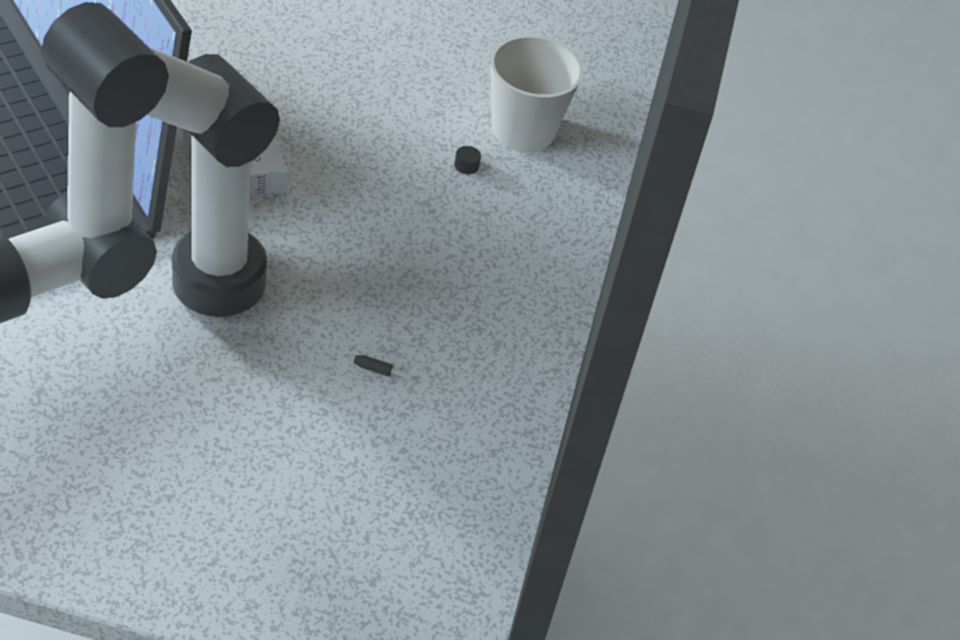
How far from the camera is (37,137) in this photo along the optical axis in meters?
1.37

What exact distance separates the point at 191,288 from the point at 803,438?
144.3 cm

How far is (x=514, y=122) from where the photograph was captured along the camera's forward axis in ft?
4.69

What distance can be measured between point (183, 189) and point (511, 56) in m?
0.31

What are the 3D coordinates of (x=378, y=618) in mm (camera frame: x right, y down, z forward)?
(-70, 206, 1129)

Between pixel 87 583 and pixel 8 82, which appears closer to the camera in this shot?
pixel 87 583

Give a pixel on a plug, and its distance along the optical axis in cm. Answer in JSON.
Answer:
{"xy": [378, 366], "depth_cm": 126.3}

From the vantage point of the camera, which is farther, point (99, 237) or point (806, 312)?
point (806, 312)

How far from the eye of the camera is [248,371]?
1.25m

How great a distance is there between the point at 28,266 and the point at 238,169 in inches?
6.72

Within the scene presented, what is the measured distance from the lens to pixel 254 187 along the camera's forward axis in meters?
1.37

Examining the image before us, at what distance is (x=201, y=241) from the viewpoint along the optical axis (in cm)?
124.5

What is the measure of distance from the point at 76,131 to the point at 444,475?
1.201 ft

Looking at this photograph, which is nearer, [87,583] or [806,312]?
[87,583]

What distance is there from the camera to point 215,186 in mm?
1196

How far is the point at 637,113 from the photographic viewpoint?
4.963 ft

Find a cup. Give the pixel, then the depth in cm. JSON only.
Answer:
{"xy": [535, 75], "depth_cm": 146.9}

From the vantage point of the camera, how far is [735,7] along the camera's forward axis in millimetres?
703

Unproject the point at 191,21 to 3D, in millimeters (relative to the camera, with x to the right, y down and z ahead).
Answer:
(-267, -276, 1514)
